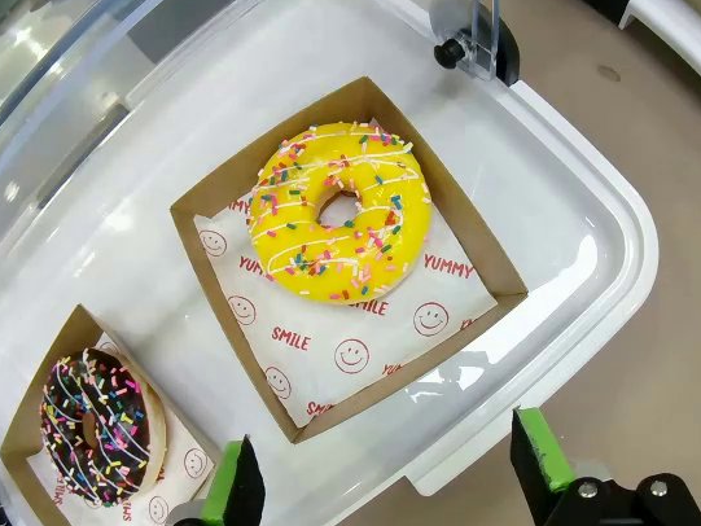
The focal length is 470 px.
How much farther from the camera is the surface at x=178, y=152 than the surface at x=603, y=218, in mm?
Approximately 71 mm.
How much farther from the camera is the surface at x=524, y=53 than the surface at x=135, y=406, in mm?
Approximately 36 mm.
camera to the chocolate sprinkled donut at x=91, y=426 longer than camera to the surface at x=446, y=467? (Y/N)
Y.
